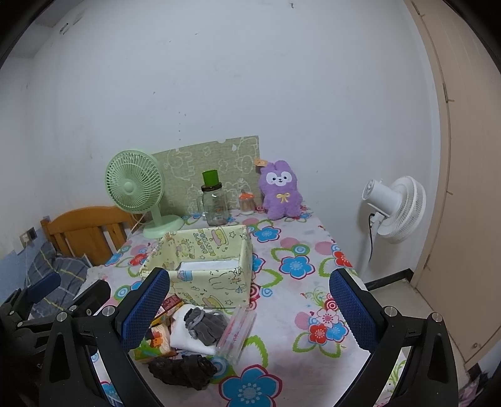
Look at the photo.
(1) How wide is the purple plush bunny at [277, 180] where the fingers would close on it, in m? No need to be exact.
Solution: 0.12 m
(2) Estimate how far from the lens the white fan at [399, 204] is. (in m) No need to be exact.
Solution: 0.58 m
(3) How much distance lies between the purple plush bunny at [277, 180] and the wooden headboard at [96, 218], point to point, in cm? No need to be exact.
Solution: 89 cm
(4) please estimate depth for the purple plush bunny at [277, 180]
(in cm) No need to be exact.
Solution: 66 cm
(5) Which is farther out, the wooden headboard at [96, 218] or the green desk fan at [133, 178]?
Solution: the wooden headboard
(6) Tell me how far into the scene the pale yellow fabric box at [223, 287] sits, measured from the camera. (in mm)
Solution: 301 mm
